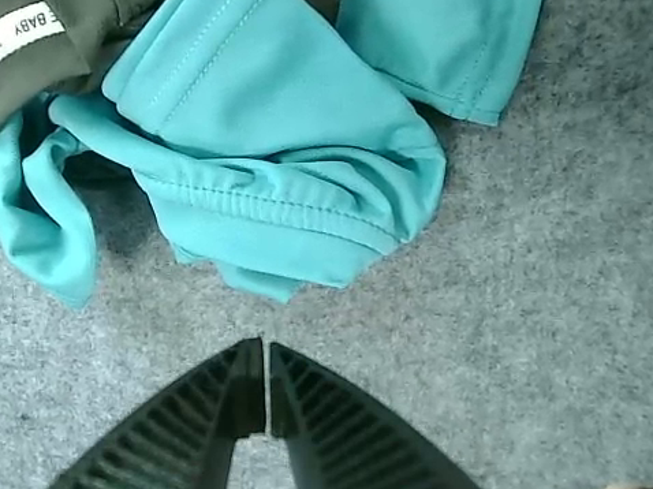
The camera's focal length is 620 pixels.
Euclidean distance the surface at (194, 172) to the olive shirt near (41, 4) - 68 millimeters
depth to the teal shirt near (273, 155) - 211 millimeters
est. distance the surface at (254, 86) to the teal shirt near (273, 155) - 25 millimeters
